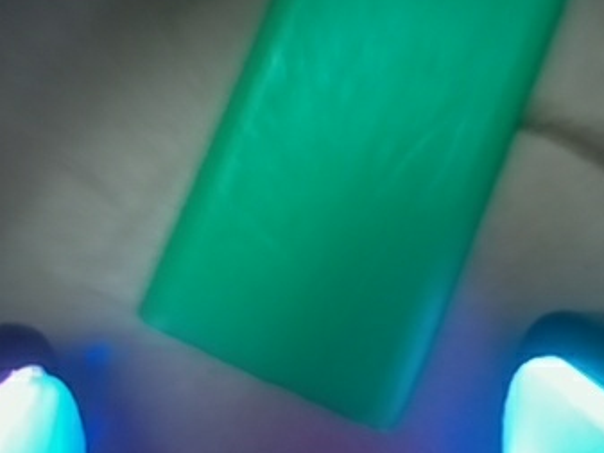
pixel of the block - x=384, y=108
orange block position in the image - no orange block in view
